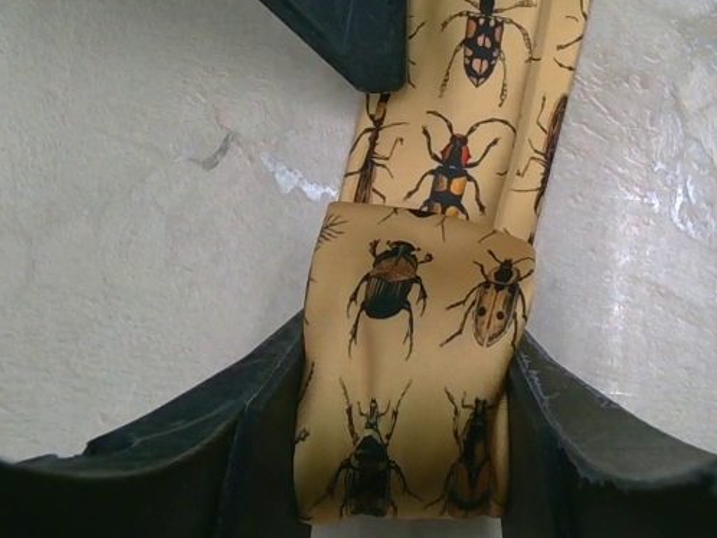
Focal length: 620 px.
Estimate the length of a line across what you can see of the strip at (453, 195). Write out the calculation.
Actual span ≈ 5.1 cm
Edge pixels: (345, 178), (539, 210)
Span in the image = √((539 − 345)² + (210 − 178)²) = 197 px
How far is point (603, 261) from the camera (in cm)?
16.6
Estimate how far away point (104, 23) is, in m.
0.169
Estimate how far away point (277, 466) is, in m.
0.092
